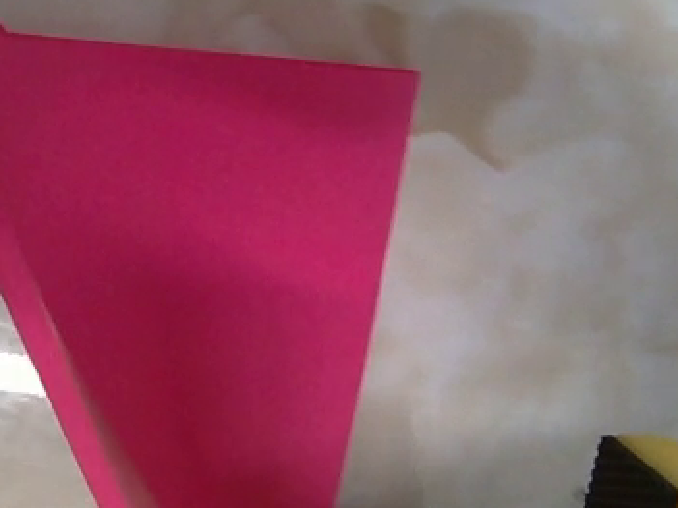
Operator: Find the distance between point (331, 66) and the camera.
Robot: 12.4 cm
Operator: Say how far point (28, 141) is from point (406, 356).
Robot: 8.8 cm
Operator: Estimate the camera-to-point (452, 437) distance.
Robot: 17.7 cm
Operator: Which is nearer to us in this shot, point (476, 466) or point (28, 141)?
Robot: point (28, 141)
